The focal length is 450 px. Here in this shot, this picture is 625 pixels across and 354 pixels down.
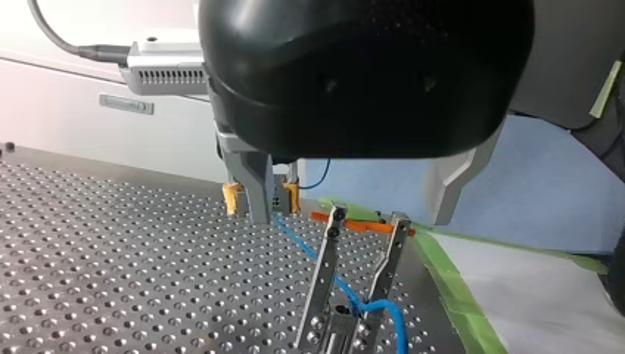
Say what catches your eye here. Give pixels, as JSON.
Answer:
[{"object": "cable", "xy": [310, 251]}]

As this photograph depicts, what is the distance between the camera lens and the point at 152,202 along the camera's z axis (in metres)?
0.522

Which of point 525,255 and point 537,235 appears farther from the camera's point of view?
point 537,235

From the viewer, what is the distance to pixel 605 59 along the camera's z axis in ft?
3.385

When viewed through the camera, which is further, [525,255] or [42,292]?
[525,255]

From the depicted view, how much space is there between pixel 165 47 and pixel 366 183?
57.4 centimetres

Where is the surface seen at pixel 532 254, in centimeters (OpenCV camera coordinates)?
(32.2, 9.5, 67.3)

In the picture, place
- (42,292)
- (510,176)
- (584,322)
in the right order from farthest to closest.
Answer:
(510,176) → (584,322) → (42,292)

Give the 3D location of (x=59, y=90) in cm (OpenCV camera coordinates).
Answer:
(-56.9, -22.1, 99.3)

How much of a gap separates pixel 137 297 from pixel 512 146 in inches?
34.04

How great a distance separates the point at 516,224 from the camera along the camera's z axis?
0.766 m

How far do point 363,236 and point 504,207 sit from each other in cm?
36.3

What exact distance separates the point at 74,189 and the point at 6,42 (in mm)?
666

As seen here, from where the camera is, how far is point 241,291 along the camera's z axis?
39.4 cm

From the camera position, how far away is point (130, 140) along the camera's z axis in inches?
40.93

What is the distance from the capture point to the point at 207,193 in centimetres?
58.5

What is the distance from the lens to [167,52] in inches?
10.29

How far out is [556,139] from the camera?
1.040 metres
